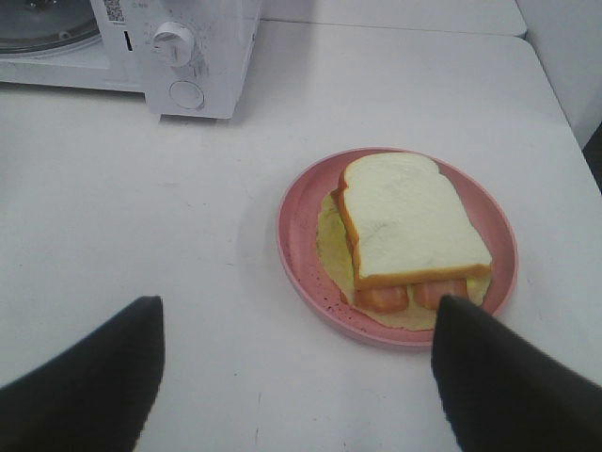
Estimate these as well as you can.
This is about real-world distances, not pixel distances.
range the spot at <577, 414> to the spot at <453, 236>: 32.6 centimeters
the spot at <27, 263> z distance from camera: 41.7 centimeters
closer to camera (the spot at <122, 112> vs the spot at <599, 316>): the spot at <599, 316>
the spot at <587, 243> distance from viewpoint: 45.0 centimeters
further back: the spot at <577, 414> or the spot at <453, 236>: the spot at <453, 236>
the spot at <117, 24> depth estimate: 44.2 centimeters
